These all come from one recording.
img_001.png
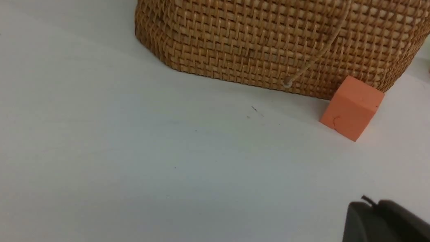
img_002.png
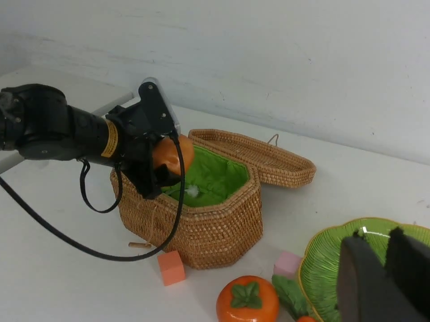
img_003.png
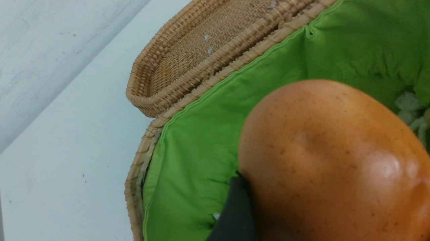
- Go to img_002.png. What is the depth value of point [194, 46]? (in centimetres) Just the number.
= 107
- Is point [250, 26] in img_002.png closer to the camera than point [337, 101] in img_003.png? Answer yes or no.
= no
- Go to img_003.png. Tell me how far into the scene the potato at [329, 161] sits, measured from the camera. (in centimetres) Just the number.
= 9
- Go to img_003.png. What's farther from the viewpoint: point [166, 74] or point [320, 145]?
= point [166, 74]
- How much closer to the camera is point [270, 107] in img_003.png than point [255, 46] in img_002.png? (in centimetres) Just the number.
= 85
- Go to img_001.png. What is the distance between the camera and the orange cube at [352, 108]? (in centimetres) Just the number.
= 30
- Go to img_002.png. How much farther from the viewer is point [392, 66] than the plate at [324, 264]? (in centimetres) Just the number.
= 16
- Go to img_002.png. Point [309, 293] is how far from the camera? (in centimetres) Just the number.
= 58
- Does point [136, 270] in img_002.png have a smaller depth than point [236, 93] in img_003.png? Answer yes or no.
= no
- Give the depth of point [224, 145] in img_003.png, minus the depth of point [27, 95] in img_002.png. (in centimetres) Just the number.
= -15
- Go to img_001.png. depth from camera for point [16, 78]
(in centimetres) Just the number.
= 28
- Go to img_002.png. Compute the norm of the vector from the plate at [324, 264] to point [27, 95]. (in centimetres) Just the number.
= 48
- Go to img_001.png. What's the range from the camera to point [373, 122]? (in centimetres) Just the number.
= 36
